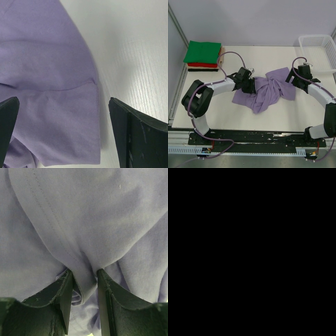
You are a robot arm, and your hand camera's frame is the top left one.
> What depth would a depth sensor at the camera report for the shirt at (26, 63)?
I'd say 8.9 inches.
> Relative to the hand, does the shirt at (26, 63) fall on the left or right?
Looks like left.
